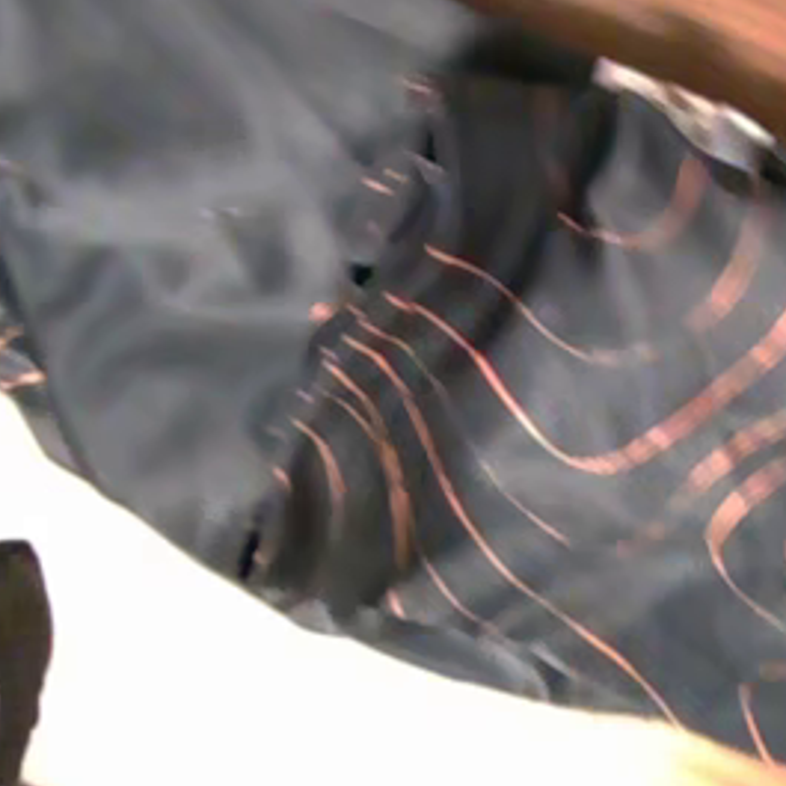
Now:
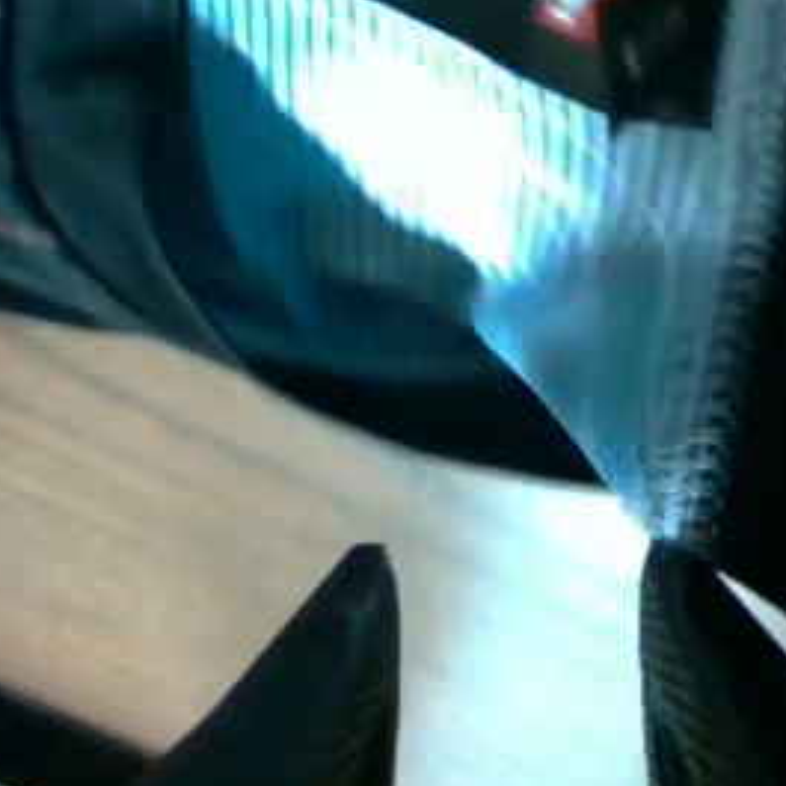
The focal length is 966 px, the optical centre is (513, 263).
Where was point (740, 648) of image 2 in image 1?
on the gripper
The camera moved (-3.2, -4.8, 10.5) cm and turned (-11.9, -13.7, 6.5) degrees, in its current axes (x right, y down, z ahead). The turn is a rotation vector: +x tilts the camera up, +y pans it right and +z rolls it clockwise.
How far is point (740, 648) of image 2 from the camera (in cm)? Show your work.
Match in image 1: it moves with the camera, so can't triangulate
Estimated depth ≈ 7.4 cm
